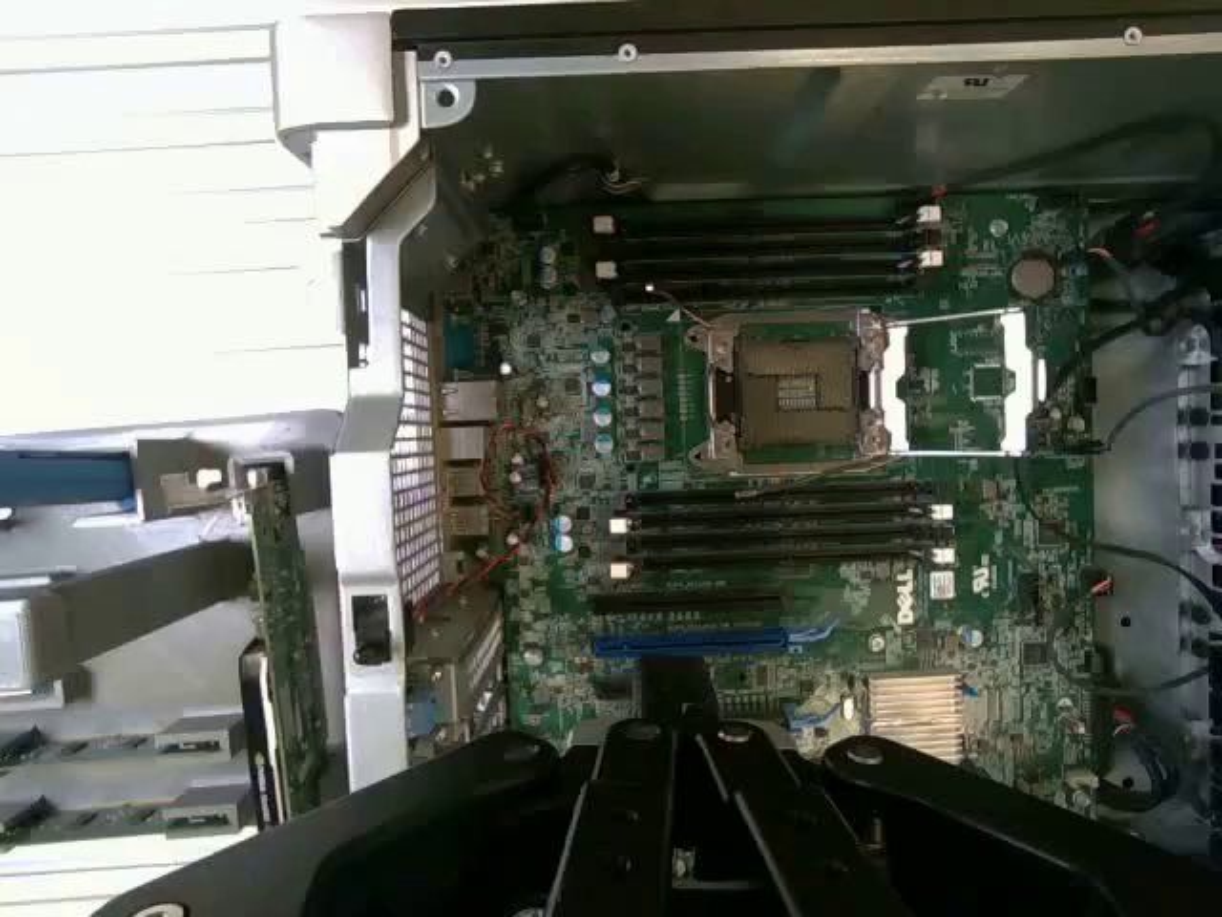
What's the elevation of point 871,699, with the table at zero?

It's 0.6 inches up.

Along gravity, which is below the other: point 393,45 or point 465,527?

It's point 465,527.

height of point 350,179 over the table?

It's 6.4 inches up.

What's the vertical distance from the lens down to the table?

The camera is at 14.7 inches.

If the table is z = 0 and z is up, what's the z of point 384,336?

It's 5.9 inches up.

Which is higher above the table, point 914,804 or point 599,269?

Point 914,804 is higher.

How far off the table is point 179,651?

Its height is 0.0 inches.

